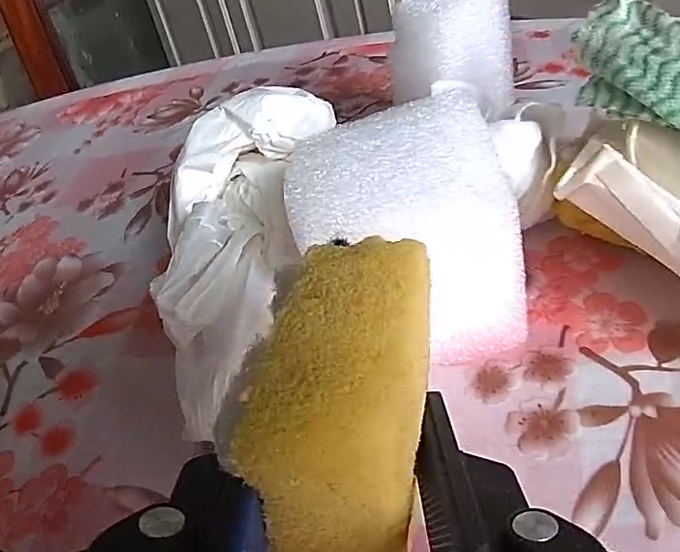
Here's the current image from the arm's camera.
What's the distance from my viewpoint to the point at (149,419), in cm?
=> ~20.1 centimeters
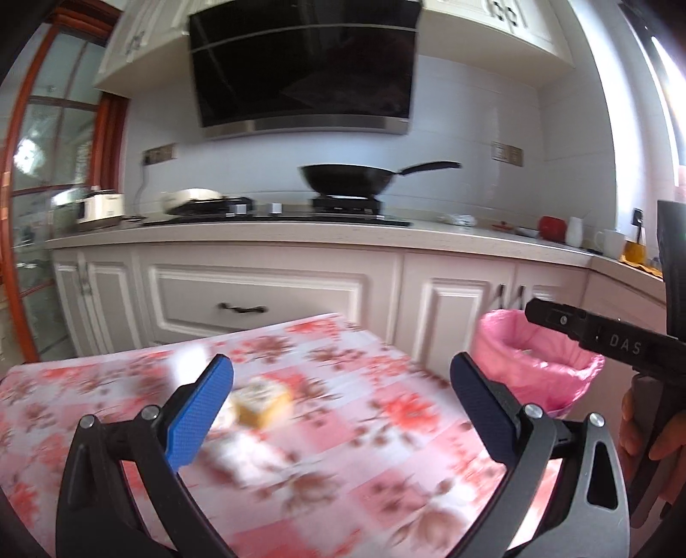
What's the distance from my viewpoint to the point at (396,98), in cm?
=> ~81.2 centimeters
